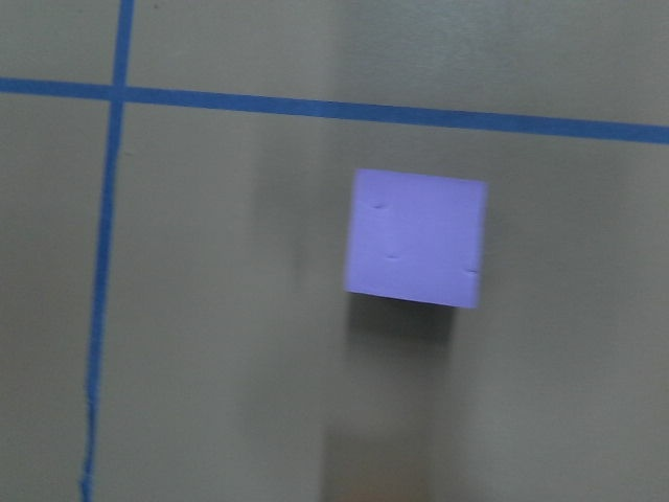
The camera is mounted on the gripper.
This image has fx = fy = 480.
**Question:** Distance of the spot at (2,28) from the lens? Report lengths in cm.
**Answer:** 33.1 centimetres.

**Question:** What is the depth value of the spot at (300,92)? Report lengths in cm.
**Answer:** 30.1 centimetres.

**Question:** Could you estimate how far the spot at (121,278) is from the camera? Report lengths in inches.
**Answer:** 12.6 inches.

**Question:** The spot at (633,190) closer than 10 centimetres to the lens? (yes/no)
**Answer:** No.

